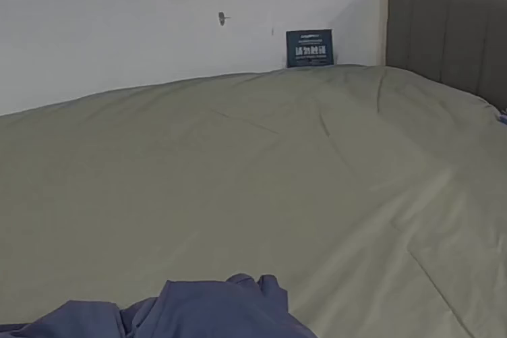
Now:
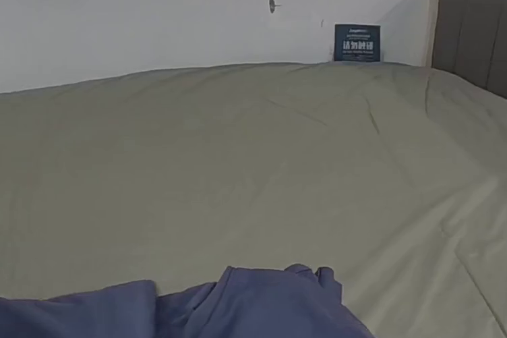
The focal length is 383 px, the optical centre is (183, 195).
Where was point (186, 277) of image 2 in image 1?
[132, 293]
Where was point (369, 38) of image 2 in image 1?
[321, 42]
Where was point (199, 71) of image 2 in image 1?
[153, 89]
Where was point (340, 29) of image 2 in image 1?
[291, 36]
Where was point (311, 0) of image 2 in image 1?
[260, 9]
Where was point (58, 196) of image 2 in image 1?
[14, 224]
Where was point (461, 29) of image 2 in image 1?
[411, 25]
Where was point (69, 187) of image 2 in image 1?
[24, 214]
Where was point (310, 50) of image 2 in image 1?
[262, 58]
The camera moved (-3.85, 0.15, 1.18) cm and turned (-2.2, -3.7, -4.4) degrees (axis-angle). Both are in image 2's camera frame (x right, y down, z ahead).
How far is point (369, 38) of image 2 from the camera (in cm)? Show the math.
Match in image 1: (321, 42)
Lens distortion: too large to triangulate
Estimated depth: about 116.1 cm
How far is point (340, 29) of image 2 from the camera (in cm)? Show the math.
Match in image 1: (291, 36)
Lens distortion: too large to triangulate
Estimated depth: about 114.9 cm
